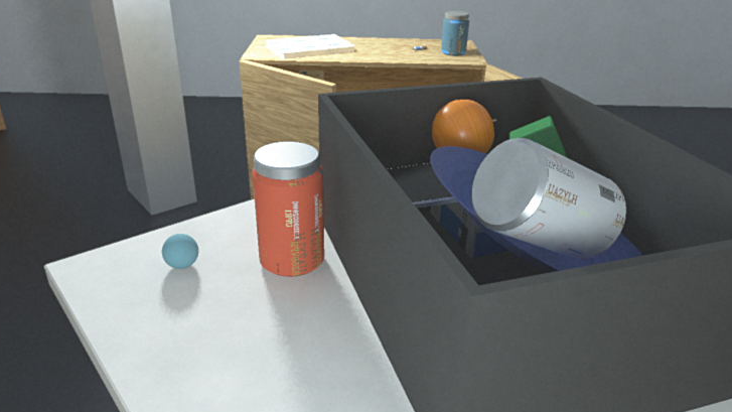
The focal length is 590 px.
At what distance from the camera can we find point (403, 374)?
0.51 meters

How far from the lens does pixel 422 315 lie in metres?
0.44

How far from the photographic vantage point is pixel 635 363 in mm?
439

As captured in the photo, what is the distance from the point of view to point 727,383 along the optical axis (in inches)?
19.47

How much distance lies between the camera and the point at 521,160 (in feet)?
1.44

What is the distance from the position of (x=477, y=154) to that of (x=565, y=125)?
15.2 centimetres

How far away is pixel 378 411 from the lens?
1.607 feet

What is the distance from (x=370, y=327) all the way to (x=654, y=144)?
338 millimetres

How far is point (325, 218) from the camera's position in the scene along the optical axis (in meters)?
0.73

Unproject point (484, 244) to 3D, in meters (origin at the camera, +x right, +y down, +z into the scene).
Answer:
(0.140, 0.045, 0.686)

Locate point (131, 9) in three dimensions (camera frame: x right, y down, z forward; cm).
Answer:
(-86.2, -72.1, 217.3)

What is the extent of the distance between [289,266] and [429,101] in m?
0.27

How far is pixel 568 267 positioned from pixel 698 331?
0.374 ft

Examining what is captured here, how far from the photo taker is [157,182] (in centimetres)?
250.6

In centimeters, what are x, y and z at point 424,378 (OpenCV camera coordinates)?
(4.6, 13.4, 45.5)

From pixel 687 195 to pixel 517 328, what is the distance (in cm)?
28.3

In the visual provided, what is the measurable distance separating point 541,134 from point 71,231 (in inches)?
90.69

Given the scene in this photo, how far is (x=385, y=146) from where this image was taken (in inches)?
28.98
